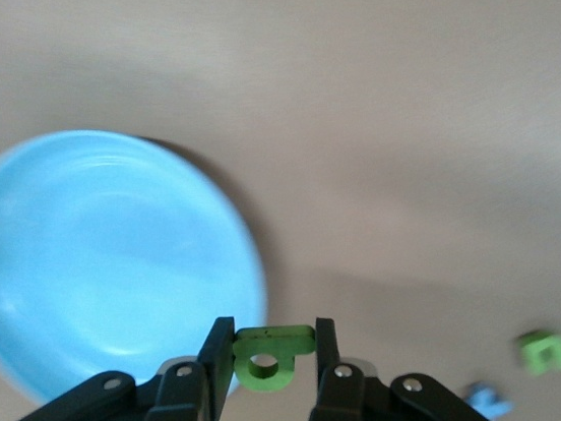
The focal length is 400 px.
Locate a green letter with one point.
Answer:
(266, 356)

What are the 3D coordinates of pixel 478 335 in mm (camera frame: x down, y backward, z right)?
(81, -250, 129)

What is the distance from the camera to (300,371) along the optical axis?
27.2 cm

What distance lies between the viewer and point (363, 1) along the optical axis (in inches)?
8.46

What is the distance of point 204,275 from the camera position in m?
0.257

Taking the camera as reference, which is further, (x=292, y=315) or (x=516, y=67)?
(x=292, y=315)

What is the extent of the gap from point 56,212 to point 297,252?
160 millimetres

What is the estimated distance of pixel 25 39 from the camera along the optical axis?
246mm

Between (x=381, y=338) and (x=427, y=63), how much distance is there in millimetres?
173

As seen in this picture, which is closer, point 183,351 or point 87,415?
point 87,415

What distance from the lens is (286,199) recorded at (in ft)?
0.807

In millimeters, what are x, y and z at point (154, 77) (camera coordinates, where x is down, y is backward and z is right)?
(-81, -241, -76)

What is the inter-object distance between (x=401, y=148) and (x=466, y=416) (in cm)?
16.3

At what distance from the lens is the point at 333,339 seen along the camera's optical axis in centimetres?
14.2

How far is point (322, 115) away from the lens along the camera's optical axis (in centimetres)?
23.2

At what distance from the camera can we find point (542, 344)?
9.36 inches

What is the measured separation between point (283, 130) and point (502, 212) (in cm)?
14.1

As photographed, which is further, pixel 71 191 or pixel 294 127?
pixel 71 191
